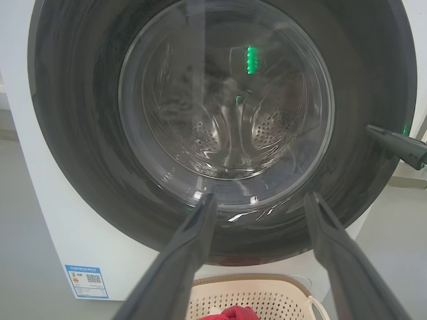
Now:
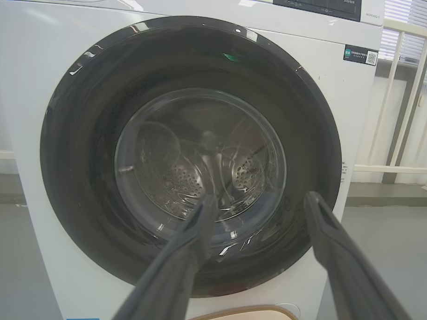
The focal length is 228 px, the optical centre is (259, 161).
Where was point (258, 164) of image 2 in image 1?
[291, 118]
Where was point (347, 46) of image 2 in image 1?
out of view
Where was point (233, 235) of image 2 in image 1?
[253, 201]
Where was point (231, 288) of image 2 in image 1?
[243, 255]
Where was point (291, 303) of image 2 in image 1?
[304, 277]
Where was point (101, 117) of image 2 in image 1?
[102, 31]
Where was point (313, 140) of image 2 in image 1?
[370, 93]
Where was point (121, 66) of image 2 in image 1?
out of view
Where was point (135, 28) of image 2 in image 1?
out of view
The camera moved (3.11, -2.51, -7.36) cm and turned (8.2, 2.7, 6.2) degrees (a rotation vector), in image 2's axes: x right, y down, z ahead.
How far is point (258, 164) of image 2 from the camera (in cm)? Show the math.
Same point in image 1: (291, 118)
Lens distortion: small
Corrected for the turn = (291, 118) rotated by (-8.2, -2.7, -6.2) degrees = (277, 149)
Shift in x = 277 − 258 = 19 px
Pixels from centre = 277 − 259 = 18 px
Depth = (focal length × move right − pixels from centre × move ahead) / shift = (228 × 3.11 − 18 × (-7.36)) / 19 = (709.08 − (-132.48)) / 19 = 841.56 / 19 = 44.3 cm
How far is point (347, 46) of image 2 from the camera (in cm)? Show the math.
Same point in image 1: out of view, so can't triangulate
Estimated depth ≈ 38.7 cm
